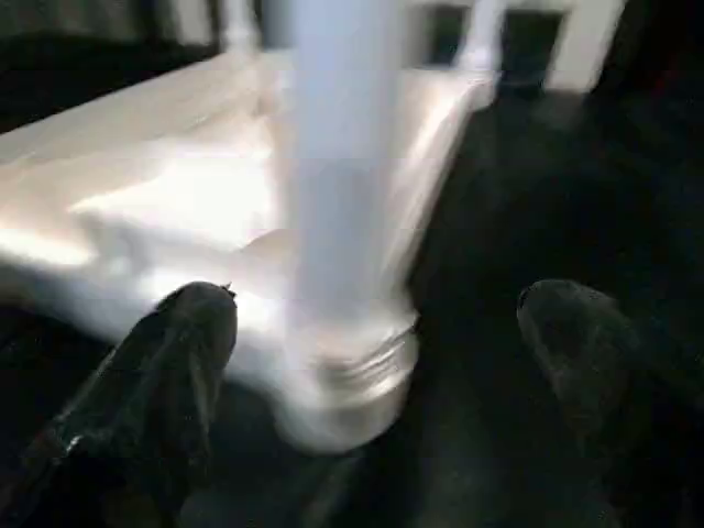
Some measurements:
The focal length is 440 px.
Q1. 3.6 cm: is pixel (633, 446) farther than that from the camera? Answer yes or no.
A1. yes

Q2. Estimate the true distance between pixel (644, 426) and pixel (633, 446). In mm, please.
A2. That's roughly 5 mm.

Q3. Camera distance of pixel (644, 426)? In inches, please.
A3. Close to 2.7 in.

